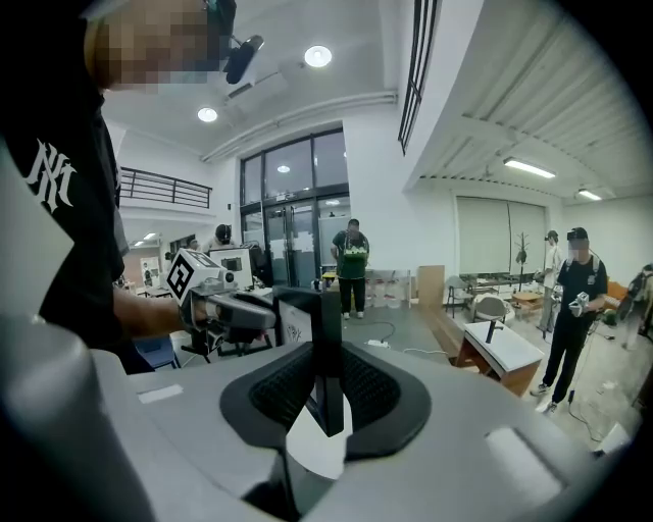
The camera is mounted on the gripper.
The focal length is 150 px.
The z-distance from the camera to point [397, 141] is 285.2 centimetres.
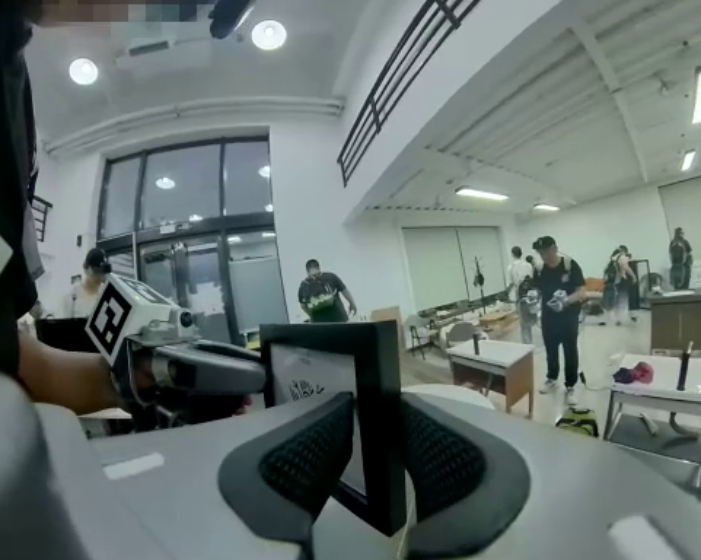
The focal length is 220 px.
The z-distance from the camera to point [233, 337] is 354.9 centimetres.
